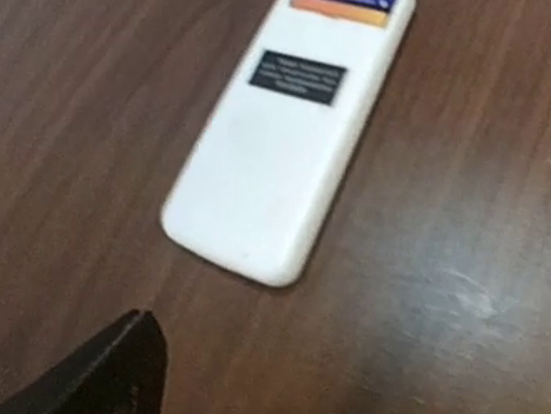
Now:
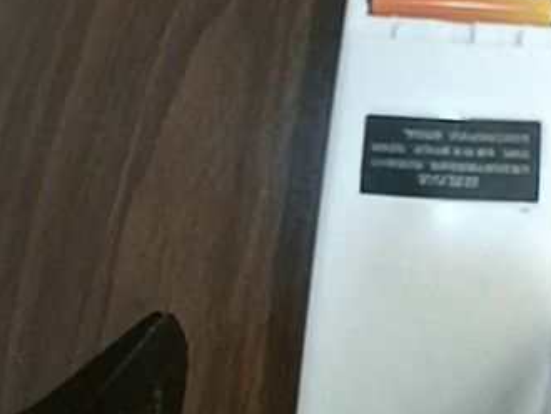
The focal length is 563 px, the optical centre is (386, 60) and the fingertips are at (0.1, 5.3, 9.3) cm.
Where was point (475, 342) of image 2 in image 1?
[272, 171]
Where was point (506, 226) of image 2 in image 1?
[310, 114]
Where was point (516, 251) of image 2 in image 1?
[310, 129]
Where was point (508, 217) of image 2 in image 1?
[313, 111]
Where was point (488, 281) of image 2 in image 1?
[289, 141]
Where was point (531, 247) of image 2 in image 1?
[319, 129]
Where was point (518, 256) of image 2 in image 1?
[311, 131]
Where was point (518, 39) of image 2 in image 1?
[356, 28]
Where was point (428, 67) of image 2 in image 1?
[305, 33]
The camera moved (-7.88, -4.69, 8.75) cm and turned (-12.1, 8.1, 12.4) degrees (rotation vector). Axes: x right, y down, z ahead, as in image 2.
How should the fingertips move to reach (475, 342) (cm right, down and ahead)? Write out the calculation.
Same point in image 1: (272, 171)
Lens distortion: significant, but it mostly cancels in the depth
With the camera's turn undone = (272, 171) rotated by (12.1, -8.1, -12.4) degrees = (205, 84)
Shift in x = 205 − 475 = -270 px
Pixels from centre = 205 − 386 = -181 px
Depth = (focal length × move right − pixels from centre × move ahead) ÷ shift = (563 × (-7.88) − (-181) × 8.75) ÷ (-270) = (-4436.44 − (-1583.75)) ÷ (-270) = -2852.69 ÷ (-270) = 10.6 cm
Right of the camera ≈ 1.8 cm
Down from the camera ≈ 5.9 cm
From the fingertips = (right, down, depth) − fingertips = (1.8, 5.9, 10.6) − (0.1, 5.3, 9.3) = (1.7, 0.6, 1.3) cm
If I closed now, would that point be between the fingertips? maybe
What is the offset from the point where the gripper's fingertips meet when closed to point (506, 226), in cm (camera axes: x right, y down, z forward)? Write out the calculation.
Same point in image 1: (310, 114)
Lens distortion: small
With the camera's turn undone = (310, 114) rotated by (12.1, -8.1, -12.4) degrees = (228, 20)
Shift in x = 228 − 506 = -278 px
Pixels from centre = 228 − 386 = -158 px
Depth = (focal length × move right − pixels from centre × move ahead) ÷ shift = (563 × (-7.88) − (-158) × 8.75) ÷ (-278) = (-4436.44 − (-1382.5)) ÷ (-278) = -3053.94 ÷ (-278) = 11.0 cm
Right of the camera ≈ 2.5 cm
Down from the camera ≈ 3.4 cm
From the fingertips = (right, down, depth) − fingertips = (2.5, 3.4, 11.0) − (0.1, 5.3, 9.3) = (2.4, -1.9, 1.7) cm
If I closed now, would that point be between the fingertips? no
